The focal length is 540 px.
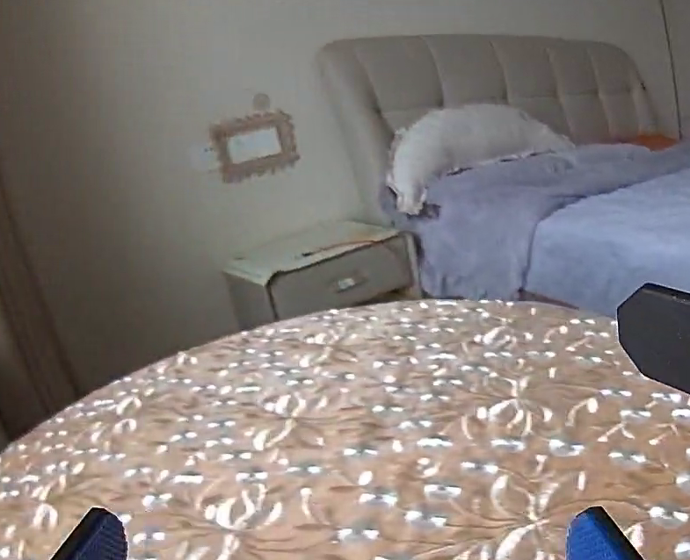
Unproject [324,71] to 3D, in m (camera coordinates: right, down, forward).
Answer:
(-0.066, -0.710, 1.737)

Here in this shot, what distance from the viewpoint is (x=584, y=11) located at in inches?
94.79

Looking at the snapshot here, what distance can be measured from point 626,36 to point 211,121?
2450 millimetres

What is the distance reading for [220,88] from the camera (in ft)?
5.315

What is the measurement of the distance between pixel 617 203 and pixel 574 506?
112.5 centimetres

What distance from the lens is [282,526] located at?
0.338 m

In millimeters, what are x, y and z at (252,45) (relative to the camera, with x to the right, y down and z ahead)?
(-296, -782, 1647)

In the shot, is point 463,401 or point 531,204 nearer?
point 463,401

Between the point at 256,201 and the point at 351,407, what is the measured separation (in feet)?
4.423

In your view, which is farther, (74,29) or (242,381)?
(74,29)

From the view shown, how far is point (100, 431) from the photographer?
52.1cm

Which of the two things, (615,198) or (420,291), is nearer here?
(615,198)

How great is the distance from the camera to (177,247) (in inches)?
63.98

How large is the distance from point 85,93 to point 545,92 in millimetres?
1812

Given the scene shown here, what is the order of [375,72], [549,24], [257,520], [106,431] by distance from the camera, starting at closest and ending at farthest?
[257,520] < [106,431] < [375,72] < [549,24]

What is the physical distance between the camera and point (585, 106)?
2305 millimetres

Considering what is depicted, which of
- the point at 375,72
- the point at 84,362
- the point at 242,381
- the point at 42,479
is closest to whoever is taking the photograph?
the point at 42,479

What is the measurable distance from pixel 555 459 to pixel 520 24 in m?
2.350

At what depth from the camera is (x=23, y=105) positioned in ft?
4.284

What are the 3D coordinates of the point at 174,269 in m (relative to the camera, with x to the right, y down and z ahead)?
(-0.527, -0.044, 1.627)

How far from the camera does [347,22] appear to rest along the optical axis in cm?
179.1

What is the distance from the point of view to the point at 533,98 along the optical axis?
2134mm

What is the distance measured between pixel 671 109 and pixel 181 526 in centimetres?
366.7
